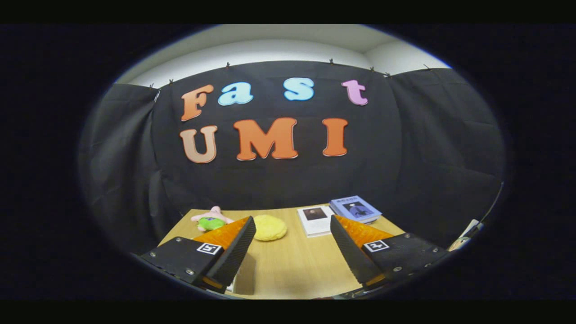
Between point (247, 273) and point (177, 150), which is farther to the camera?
point (177, 150)

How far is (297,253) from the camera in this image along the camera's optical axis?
1.537ft

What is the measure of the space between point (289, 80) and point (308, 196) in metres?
0.90

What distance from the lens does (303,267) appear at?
0.38 metres

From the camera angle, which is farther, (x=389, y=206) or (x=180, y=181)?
(x=389, y=206)

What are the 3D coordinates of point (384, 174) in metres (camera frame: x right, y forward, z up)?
(0.709, 0.971, -0.061)

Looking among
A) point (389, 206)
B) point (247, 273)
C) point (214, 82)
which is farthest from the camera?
point (389, 206)

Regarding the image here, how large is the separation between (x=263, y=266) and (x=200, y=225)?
1.126ft

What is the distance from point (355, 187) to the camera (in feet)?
3.17

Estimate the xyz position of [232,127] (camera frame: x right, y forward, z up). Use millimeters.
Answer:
(-373, 834, 288)

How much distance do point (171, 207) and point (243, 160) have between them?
31.39 inches

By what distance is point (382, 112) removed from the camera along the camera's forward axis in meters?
0.88

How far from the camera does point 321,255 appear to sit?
0.44m

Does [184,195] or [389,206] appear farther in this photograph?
[389,206]

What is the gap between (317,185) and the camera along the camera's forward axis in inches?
37.13

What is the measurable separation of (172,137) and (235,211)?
30.20 inches

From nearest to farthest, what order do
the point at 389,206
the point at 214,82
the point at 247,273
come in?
the point at 247,273 → the point at 214,82 → the point at 389,206

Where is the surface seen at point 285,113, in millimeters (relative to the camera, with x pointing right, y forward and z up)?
(-42, 843, 383)

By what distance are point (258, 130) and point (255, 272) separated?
0.83 m

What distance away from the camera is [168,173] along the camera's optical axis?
0.82 metres

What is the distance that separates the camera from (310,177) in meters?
0.93

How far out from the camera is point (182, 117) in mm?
776

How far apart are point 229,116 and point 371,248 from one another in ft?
3.19
